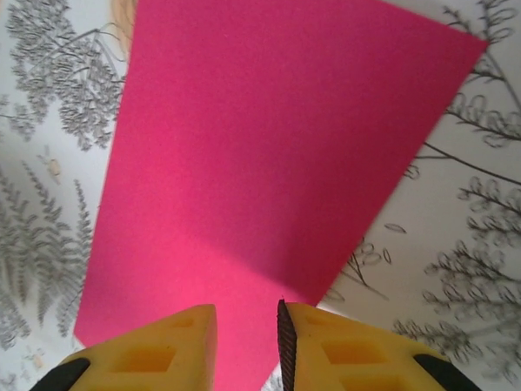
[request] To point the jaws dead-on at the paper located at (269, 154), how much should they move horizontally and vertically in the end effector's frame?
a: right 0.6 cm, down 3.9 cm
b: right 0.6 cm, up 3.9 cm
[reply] b: right 0.6 cm, up 3.9 cm
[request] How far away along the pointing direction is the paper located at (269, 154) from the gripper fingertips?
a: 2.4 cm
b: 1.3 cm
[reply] a: 2.4 cm
